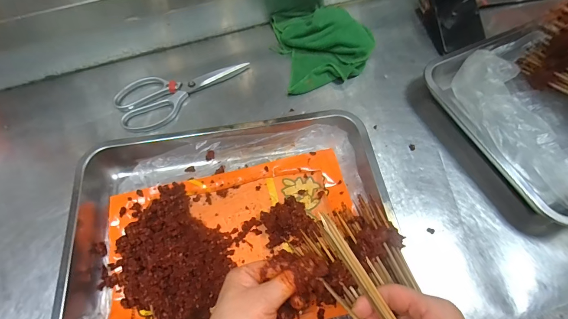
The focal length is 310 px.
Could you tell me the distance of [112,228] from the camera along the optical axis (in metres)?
0.399

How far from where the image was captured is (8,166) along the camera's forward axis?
1.475 ft

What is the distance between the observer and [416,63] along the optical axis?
536mm

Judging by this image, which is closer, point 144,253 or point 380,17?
point 144,253

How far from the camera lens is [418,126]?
0.489 meters

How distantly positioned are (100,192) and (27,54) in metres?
0.276

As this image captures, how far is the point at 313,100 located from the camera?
511 mm

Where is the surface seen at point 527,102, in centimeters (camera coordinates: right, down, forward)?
(38.9, -9.1, 49.6)

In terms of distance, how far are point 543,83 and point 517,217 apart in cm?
23.0

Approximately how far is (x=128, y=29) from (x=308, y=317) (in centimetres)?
52.0

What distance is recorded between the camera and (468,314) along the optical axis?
0.360 m

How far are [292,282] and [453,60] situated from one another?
0.461 meters

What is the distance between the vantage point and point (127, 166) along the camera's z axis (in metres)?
0.446

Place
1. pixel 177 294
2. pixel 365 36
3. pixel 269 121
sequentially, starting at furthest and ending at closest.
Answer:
1. pixel 365 36
2. pixel 269 121
3. pixel 177 294

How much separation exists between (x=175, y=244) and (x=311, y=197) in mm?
186

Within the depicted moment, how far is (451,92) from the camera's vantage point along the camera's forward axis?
0.503 metres

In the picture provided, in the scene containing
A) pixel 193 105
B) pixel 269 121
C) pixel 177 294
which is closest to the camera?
pixel 177 294

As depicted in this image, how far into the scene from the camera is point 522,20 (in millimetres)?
631

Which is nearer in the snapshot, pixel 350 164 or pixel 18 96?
pixel 350 164

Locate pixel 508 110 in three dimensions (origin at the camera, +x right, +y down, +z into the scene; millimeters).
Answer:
(307, -67, 425)

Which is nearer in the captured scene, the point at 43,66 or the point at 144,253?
the point at 144,253

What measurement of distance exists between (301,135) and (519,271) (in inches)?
12.75

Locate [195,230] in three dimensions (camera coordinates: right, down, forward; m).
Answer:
(-0.116, 0.093, 0.397)
